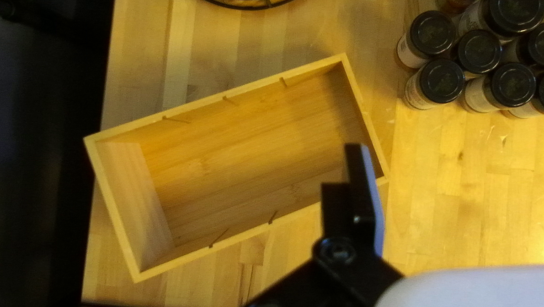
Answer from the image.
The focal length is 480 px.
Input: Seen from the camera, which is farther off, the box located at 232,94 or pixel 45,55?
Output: I'd go with pixel 45,55.
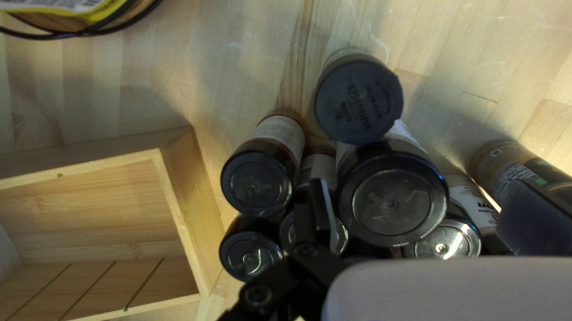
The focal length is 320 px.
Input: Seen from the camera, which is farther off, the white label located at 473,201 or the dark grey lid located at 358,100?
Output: I'd go with the white label.
